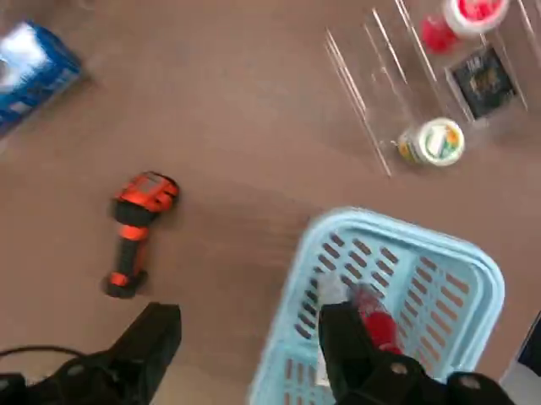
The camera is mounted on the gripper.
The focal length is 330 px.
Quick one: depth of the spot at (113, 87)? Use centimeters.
52.0 centimeters
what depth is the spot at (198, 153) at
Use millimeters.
529 millimeters
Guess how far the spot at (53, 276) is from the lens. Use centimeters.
57.6 centimeters
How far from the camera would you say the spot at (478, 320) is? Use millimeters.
368 millimeters
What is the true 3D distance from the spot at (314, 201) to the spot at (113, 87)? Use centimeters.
37.0 centimeters
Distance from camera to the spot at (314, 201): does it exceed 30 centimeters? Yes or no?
Yes
